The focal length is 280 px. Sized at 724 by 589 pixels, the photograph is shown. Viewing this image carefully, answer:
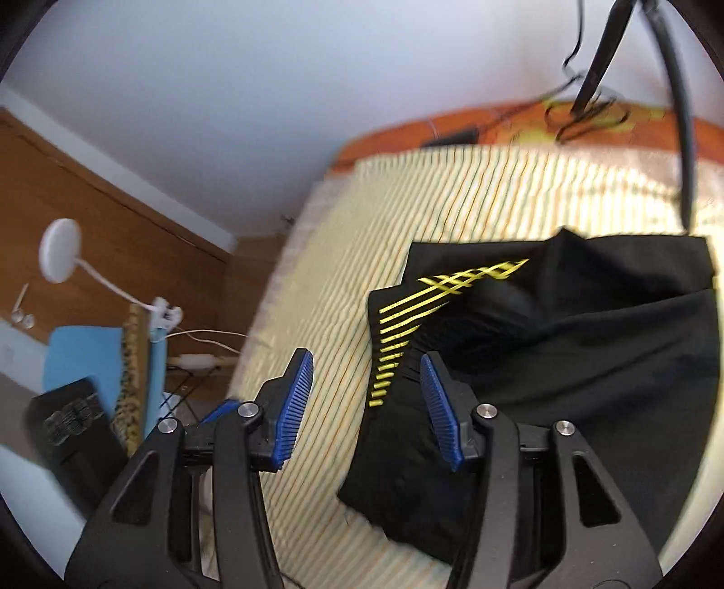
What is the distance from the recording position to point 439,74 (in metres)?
0.244

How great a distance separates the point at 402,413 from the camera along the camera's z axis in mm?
164

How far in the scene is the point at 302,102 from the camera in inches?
14.21

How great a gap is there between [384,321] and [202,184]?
964mm

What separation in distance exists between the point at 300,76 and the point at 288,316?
1.082ft

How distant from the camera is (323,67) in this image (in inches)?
11.16

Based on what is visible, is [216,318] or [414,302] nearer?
[414,302]

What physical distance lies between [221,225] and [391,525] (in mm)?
1512

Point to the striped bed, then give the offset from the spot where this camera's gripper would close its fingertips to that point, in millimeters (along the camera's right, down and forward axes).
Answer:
[326, 281], offset (-39, -41, 157)

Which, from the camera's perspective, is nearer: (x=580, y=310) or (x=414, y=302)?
(x=580, y=310)

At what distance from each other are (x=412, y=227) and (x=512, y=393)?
0.533 feet

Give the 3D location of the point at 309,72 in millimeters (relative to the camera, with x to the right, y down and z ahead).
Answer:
(-74, -294, 298)

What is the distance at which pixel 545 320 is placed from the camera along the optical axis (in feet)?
0.433

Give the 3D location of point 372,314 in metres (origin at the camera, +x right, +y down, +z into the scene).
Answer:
(0.007, 0.020, 0.202)

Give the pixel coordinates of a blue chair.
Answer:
(91,363)

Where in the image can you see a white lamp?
[61,245]

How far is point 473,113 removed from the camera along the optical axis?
271 mm

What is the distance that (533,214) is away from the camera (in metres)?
0.172

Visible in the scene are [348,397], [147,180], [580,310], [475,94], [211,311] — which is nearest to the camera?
[580,310]

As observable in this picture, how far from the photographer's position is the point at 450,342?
0.166 meters
